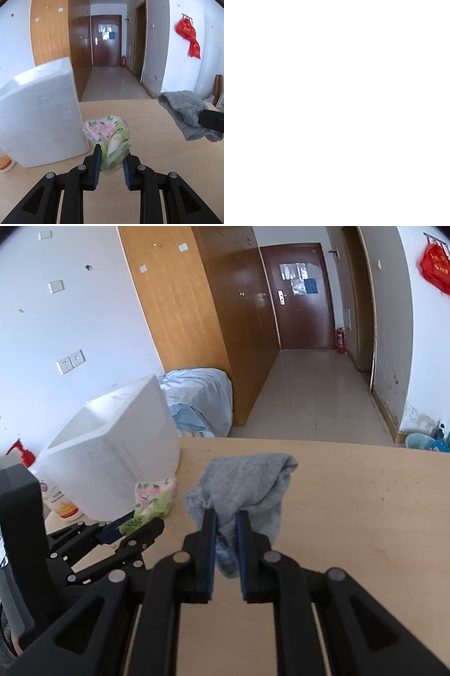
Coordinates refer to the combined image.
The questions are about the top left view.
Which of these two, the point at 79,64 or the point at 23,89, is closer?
the point at 23,89

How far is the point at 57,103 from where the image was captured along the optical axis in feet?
0.357

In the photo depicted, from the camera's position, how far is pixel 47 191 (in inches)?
1.75

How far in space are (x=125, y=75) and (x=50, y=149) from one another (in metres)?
2.864

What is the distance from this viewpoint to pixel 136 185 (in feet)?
0.201

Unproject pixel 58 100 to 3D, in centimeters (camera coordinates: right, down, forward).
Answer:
(-6.0, -1.4, 10.8)

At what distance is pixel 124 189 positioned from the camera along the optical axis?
0.140m

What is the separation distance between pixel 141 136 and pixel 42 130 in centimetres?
19.8

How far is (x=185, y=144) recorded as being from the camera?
0.204 metres

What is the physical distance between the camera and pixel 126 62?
10.979 ft

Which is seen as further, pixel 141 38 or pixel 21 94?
pixel 141 38

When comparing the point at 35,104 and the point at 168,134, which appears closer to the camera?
the point at 35,104

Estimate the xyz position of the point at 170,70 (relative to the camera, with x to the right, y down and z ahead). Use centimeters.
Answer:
(80.5, -59.8, 123.7)

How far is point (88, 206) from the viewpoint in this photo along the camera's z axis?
4.46 inches

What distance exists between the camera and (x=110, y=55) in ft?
10.927

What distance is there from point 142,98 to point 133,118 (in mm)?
1605

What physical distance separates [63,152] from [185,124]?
18.5 cm
